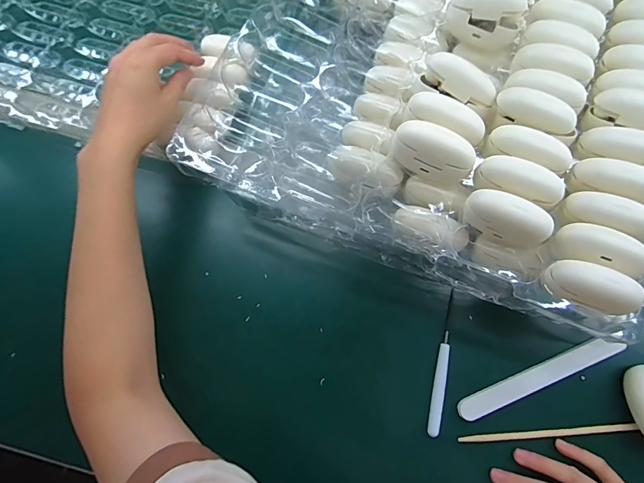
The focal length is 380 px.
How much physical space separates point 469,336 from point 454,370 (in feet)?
0.12

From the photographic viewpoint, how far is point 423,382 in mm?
343

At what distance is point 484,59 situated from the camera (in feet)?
1.19

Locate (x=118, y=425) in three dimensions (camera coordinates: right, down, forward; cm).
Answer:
(-14.3, 13.2, 28.7)

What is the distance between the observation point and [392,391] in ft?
1.14

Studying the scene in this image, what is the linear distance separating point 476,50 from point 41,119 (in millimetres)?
461

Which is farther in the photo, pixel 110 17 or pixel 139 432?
pixel 110 17

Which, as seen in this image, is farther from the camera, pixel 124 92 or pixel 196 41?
pixel 196 41

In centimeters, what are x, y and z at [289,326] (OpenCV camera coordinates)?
(-3.0, 8.4, 37.4)

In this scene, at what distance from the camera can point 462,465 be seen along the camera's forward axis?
0.32 m

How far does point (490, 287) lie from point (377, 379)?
137mm

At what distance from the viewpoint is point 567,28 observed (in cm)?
31.8

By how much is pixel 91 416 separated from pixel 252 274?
16.7 cm

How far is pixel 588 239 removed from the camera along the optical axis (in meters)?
0.27

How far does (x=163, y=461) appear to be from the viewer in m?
0.24

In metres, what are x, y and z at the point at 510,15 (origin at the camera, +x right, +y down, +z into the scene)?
(0.174, -0.209, 0.330)

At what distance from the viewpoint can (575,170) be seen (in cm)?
29.0

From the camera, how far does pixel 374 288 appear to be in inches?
14.71

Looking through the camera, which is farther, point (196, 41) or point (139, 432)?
point (196, 41)

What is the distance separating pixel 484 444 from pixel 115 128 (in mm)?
420

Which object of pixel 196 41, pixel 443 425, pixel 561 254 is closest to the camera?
pixel 561 254

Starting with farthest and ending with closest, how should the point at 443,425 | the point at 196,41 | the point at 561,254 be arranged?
1. the point at 196,41
2. the point at 443,425
3. the point at 561,254

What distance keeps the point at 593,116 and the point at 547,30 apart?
0.09m
